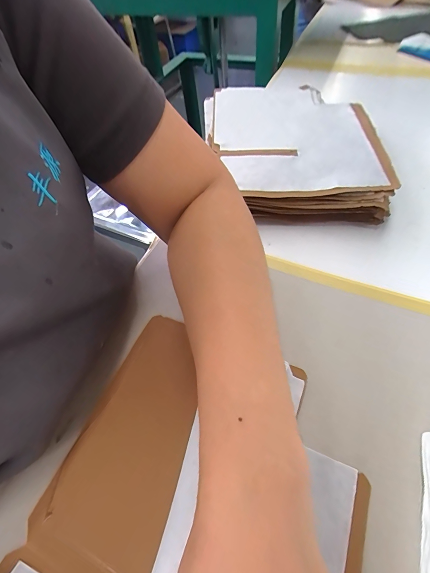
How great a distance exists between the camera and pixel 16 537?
0.597 ft

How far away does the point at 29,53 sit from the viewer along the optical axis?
0.154 meters

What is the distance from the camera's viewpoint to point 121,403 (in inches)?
8.82

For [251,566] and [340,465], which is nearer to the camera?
[251,566]

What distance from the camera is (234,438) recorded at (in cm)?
13.1

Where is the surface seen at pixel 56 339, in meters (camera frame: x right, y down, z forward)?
(-0.100, 0.033, 0.186)

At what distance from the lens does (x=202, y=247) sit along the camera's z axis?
0.646 ft

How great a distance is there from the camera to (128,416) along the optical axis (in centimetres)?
21.8

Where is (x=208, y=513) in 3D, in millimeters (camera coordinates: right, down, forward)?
(-3, 95, 124)

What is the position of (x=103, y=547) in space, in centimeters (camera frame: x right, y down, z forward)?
(-6.7, 15.7, 17.8)

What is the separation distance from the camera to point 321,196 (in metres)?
0.305

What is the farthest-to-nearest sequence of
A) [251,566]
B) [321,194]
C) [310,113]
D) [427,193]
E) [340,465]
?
[310,113] > [427,193] > [321,194] > [340,465] > [251,566]

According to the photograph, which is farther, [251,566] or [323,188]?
[323,188]

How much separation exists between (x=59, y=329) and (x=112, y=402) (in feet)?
0.245

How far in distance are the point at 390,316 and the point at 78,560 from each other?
28.1 centimetres

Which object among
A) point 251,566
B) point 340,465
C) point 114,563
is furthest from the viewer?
point 340,465

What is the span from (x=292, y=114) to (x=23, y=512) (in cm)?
49.2

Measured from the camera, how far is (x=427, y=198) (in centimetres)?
35.5

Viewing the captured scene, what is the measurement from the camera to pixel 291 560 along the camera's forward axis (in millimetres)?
116

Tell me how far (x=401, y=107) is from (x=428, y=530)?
0.528 meters

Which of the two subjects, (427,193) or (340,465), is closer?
(340,465)

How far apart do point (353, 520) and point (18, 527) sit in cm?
20.7

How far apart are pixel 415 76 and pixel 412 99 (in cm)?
15.2
